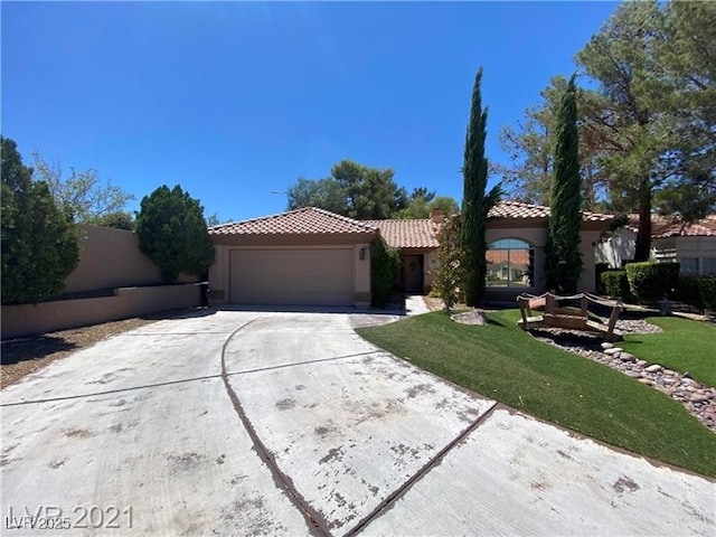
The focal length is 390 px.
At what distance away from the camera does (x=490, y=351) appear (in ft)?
24.9

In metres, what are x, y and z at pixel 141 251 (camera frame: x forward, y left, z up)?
(13.91, 7.68, 0.61)

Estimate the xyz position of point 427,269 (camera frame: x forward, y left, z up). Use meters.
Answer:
(21.30, -3.80, -0.03)

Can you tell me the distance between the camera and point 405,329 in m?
9.44

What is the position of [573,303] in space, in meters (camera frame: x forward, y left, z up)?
(15.34, -8.42, -1.38)

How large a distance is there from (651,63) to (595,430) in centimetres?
1780

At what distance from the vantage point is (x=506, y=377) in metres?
5.91

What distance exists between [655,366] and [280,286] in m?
12.0

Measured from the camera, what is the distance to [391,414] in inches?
179

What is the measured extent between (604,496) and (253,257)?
46.9 feet

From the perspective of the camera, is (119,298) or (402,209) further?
(402,209)

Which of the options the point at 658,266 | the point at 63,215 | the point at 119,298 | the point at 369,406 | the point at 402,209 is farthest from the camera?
the point at 402,209

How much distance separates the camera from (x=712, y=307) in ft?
47.1

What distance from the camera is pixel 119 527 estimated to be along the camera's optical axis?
2736 mm

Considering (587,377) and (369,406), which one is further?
(587,377)

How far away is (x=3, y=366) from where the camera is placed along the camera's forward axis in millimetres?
6559

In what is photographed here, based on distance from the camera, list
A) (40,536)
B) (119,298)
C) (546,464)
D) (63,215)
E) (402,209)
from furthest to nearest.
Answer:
1. (402,209)
2. (119,298)
3. (63,215)
4. (546,464)
5. (40,536)

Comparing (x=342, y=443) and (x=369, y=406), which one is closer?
(x=342, y=443)

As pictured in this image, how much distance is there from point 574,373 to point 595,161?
47.1ft

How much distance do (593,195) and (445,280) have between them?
14.9m

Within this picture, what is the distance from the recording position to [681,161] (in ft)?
45.1

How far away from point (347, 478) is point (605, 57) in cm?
2138

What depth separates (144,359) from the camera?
7.03 metres
